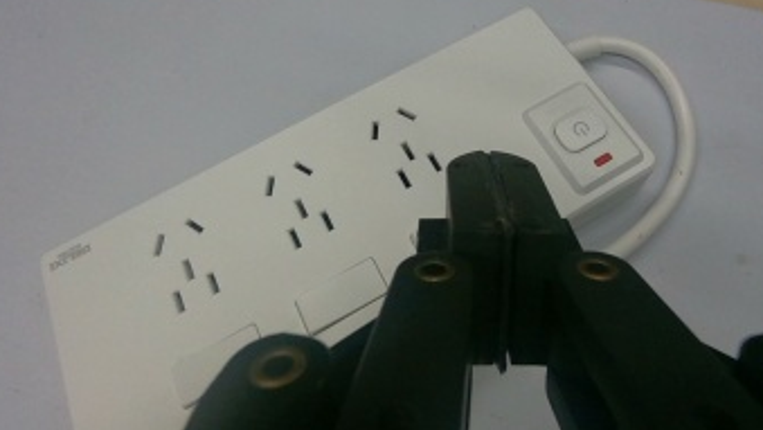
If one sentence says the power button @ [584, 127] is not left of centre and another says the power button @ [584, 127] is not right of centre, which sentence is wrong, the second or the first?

the second

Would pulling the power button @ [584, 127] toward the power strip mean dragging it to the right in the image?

no

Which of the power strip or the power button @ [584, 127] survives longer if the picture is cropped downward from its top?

the power strip

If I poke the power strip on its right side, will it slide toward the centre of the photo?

no

